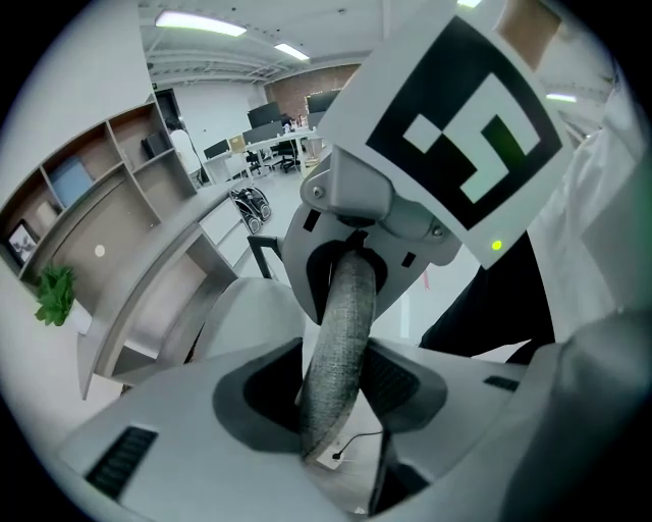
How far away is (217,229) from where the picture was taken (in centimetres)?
55.6

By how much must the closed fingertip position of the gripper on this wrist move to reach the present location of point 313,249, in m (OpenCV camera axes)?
(-0.017, -0.063, 0.007)

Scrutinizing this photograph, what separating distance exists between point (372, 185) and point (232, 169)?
4245 mm

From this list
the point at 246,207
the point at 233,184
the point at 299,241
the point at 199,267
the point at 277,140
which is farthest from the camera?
the point at 277,140

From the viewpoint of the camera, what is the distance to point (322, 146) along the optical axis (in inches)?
84.18

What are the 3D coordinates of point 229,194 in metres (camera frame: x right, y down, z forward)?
(-0.413, -0.295, 0.568)

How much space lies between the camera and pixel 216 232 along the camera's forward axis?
1.814 feet

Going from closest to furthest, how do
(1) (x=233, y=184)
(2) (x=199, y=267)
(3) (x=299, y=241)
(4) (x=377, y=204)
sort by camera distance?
(4) (x=377, y=204), (3) (x=299, y=241), (1) (x=233, y=184), (2) (x=199, y=267)

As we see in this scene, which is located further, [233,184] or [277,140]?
[277,140]

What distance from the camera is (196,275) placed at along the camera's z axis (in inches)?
30.23

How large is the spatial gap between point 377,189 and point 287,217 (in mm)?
1660

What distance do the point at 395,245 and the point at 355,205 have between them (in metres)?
0.047

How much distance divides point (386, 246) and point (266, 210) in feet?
5.592

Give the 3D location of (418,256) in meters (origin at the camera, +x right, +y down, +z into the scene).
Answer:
(0.072, -0.005, 0.108)

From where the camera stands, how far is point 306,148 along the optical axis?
211.0cm

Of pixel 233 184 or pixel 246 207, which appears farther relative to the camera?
pixel 246 207

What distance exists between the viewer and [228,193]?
21.70 inches

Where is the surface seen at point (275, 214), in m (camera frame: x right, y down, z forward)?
(-0.581, -0.558, 1.701)

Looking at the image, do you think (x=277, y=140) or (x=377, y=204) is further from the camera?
(x=277, y=140)

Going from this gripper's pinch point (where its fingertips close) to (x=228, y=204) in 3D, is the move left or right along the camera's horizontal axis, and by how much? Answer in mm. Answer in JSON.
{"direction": "left", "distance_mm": 433}

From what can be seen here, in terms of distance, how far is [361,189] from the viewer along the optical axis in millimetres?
80

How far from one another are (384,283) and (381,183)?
76 millimetres

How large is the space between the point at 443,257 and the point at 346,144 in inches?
4.24

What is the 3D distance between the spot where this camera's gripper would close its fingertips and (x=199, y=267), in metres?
1.021

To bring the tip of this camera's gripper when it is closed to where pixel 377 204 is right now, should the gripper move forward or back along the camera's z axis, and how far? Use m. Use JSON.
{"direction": "back", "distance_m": 0.027}

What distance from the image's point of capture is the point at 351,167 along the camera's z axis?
0.250 feet

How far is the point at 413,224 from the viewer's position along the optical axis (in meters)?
0.096
